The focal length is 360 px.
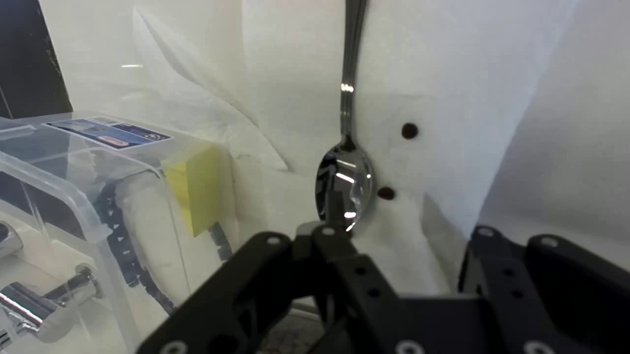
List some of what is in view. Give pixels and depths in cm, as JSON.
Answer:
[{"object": "metal spoon", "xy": [346, 179], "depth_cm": 20.3}, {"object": "napkin", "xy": [468, 99], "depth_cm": 16.8}]

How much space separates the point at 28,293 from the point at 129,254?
38.5 cm

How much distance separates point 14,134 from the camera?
231 millimetres

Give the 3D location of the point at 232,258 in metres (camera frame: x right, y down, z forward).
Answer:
(-0.026, 0.024, 0.109)

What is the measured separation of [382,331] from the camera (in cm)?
7.3

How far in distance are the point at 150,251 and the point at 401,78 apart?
0.546 feet

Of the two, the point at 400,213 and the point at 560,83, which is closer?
the point at 560,83

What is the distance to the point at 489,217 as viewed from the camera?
18.7cm

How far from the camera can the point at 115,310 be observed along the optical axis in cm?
17.8

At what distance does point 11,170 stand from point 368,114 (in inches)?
7.01

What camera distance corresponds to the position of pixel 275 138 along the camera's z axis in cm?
23.1

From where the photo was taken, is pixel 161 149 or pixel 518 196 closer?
pixel 518 196

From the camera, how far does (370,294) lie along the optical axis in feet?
0.288

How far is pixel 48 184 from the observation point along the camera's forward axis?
0.157 metres

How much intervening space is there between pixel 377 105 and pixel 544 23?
0.257 feet

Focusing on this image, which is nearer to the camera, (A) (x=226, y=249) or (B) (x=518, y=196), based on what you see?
(B) (x=518, y=196)

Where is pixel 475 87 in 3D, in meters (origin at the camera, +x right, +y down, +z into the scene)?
(0.072, -0.042, 0.165)

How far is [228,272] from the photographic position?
0.102 metres
